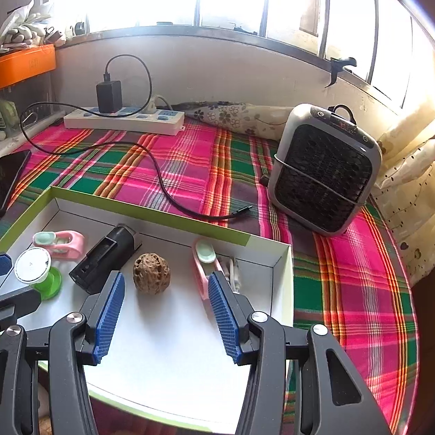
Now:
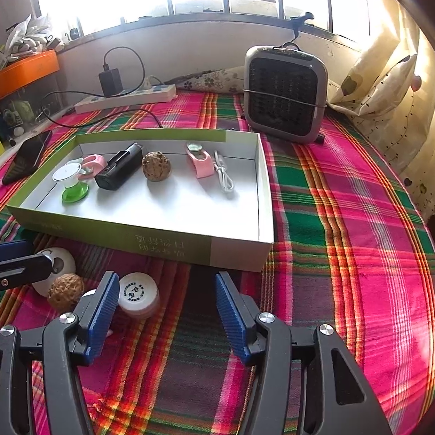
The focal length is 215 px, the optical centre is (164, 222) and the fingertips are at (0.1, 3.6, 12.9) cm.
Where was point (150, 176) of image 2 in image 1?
[142, 291]
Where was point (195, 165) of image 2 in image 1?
[203, 283]
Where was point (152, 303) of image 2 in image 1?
out of view
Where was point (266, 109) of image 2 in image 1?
[298, 191]
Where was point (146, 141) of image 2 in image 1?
[141, 222]
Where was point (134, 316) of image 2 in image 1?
out of view
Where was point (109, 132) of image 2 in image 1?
[94, 193]
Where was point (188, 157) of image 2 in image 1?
[193, 260]
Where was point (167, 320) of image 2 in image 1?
out of view
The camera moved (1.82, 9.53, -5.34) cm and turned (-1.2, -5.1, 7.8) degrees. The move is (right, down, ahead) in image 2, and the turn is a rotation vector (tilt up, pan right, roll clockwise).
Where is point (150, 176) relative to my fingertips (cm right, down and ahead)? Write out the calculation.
Same point in image 1: (142, 291)
Lens distortion: small
Corrected for the turn = (142, 291) rotated by (1.2, 5.1, -7.8) degrees = (170, 287)
Parallax in y = 287 − 176 = 111 px
Pixels from centre = 287 − 222 = 65 px
Depth = (focal length × move down − pixels from centre × move ahead) ÷ parallax = (215 × 9.53 − 65 × (-5.34)) ÷ 111 = (2048.95 − (-347.1)) ÷ 111 = 2396.05 ÷ 111 = 21.6 cm
Right of the camera = (x − centre x) × depth ÷ focal length = (150 − 164) × 21.6 ÷ 215 = -1.4 cm
Down from the camera = (y − centre y) × depth ÷ focal length = (176 − 222) × 21.6 ÷ 215 = -4.6 cm
From the fingertips = (right, down, depth) − fingertips = (-1.4, -4.6, 21.6) − (0.1, 3.6, 12.9) = (-1.5, -8.2, 8.7) cm
Would the fingertips close on that exact spot? no
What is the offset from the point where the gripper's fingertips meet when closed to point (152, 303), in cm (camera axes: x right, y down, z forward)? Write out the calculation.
Same point in image 1: out of view, so can't triangulate
Estimated depth ≈ 12.0 cm
Right of the camera ≈ -0.7 cm
Down from the camera ≈ 4.8 cm
From the fingertips = (right, down, depth) − fingertips = (-0.7, 4.8, 12.0) − (0.1, 3.6, 12.9) = (-0.8, 1.2, -0.9) cm
Would the fingertips close on that exact spot? yes
